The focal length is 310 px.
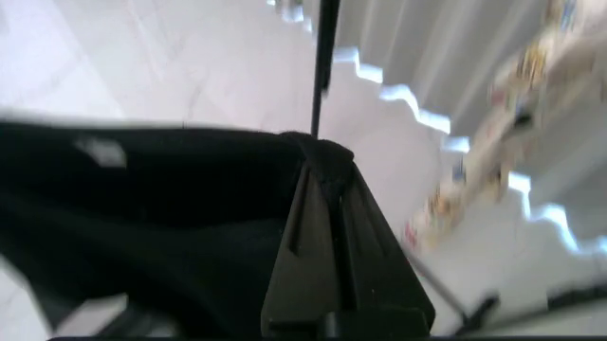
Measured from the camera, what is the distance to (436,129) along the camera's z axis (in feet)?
4.40

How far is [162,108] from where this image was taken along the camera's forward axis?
141.7 centimetres

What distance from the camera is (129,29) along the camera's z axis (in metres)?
1.75

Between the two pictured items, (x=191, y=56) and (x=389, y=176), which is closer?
(x=389, y=176)

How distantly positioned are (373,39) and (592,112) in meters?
0.86

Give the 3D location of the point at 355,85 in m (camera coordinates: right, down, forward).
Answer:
(0.253, -0.405, 1.491)

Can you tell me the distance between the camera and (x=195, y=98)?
144.5 cm

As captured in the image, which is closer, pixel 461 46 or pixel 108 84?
pixel 461 46

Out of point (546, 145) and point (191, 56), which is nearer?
point (546, 145)

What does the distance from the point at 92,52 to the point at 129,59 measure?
0.784ft

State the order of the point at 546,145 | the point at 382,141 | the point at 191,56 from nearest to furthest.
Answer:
the point at 546,145, the point at 382,141, the point at 191,56

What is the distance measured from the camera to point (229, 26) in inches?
68.47

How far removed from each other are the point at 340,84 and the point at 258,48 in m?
0.50

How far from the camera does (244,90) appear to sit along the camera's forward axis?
1474 mm

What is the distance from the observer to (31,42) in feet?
5.60

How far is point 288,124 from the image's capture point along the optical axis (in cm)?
135.9

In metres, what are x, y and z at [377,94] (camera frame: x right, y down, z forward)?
(0.351, -0.356, 1.456)

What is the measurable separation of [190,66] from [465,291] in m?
1.56

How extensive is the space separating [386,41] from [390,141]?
44.7cm

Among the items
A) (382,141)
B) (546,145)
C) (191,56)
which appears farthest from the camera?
(191,56)

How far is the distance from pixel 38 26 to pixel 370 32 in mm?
1922

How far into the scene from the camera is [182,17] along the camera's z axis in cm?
179.6

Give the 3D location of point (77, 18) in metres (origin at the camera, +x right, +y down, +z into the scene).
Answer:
(-1.363, -0.908, 1.820)
